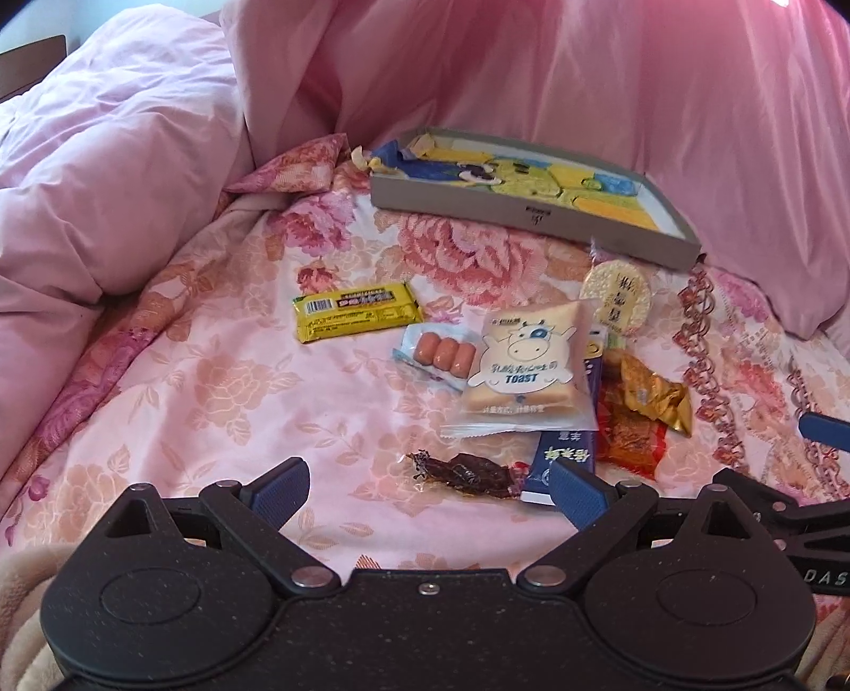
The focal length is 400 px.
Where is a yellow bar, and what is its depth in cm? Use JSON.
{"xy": [357, 311], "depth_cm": 34.0}
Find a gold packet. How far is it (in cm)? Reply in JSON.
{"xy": [651, 396], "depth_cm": 28.3}
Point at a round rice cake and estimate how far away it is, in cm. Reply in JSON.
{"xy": [617, 299], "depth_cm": 34.6}
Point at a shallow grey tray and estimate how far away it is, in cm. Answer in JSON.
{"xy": [510, 210], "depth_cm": 35.2}
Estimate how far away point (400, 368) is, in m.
0.31
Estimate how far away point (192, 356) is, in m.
0.27
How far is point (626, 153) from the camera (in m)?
0.48
